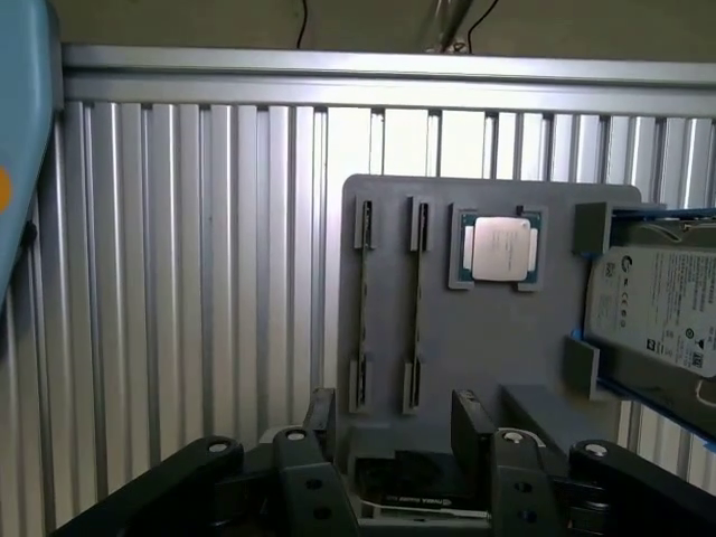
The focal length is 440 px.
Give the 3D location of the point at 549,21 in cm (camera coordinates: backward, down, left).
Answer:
(-111.6, -64.6, -49.4)

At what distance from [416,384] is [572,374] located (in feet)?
0.35

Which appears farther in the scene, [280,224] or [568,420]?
[280,224]

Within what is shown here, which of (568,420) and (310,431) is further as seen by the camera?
(568,420)

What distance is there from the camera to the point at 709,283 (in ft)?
0.67

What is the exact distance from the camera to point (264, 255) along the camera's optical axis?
1.029 feet

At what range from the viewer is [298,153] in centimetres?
30.6

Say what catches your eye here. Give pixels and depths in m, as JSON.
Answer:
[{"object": "silver CPU", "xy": [498, 250], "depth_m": 0.292}, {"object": "holder", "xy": [492, 348], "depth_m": 0.312}, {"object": "ram", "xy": [416, 303], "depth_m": 0.305}]

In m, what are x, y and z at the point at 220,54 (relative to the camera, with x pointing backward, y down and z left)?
(-0.296, -0.149, 0.092)

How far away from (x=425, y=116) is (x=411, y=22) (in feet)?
3.12

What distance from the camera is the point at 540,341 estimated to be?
31.2cm

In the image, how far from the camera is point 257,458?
0.10 metres

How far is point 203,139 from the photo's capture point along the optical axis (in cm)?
30.7

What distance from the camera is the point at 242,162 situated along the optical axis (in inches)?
12.07

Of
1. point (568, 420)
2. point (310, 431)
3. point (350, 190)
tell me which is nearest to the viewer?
point (310, 431)

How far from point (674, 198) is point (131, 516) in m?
0.37

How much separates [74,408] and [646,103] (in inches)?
18.34

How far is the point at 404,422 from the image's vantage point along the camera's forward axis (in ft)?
1.03
